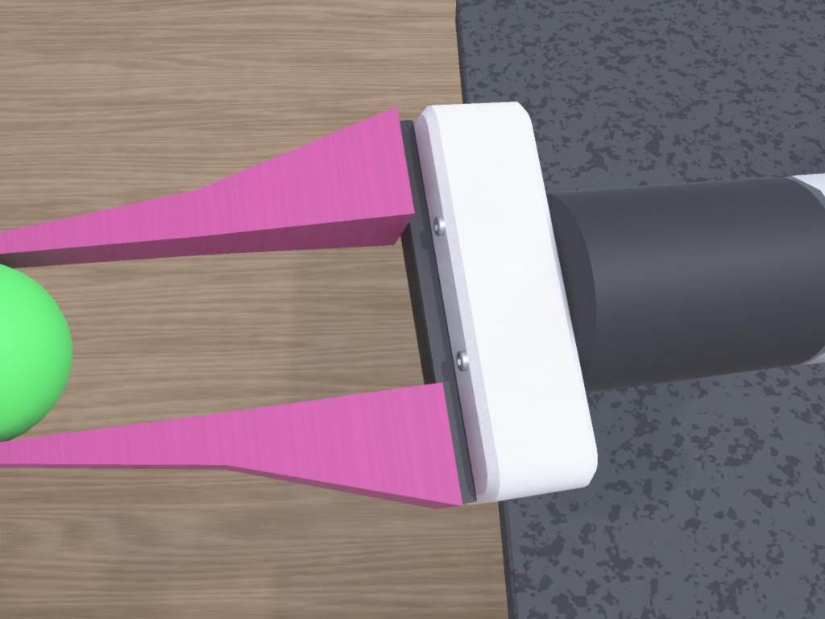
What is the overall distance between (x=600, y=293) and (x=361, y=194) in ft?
0.207

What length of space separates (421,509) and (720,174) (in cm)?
65.1

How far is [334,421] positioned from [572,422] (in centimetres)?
5.6

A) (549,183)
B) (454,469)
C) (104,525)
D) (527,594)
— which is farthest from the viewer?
(104,525)

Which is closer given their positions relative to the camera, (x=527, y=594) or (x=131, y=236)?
(x=131, y=236)

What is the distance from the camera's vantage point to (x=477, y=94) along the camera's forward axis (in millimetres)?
664

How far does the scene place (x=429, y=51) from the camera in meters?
1.683

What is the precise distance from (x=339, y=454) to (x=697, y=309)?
9.4 cm

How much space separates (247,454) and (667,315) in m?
0.105

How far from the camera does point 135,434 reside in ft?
0.638

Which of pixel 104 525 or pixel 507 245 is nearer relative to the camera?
pixel 507 245

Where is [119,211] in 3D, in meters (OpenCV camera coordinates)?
(-0.069, -0.023, 0.206)

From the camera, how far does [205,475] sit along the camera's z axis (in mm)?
1150

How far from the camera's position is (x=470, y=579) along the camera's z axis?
1.066 meters

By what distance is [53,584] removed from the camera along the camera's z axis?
1.063 meters

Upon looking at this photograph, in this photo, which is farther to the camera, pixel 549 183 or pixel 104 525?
pixel 104 525

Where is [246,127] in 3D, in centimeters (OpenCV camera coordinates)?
(-29.7, -32.4, 155.5)

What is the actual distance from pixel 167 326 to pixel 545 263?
45.32 inches

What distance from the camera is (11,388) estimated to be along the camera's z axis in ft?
0.604

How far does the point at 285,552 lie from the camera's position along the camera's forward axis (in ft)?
3.566

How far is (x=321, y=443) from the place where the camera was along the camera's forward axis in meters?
0.200

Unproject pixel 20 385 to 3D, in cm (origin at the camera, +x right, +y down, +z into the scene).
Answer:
(-8.3, 1.6, 18.5)

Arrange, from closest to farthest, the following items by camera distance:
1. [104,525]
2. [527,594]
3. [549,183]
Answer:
1. [527,594]
2. [549,183]
3. [104,525]
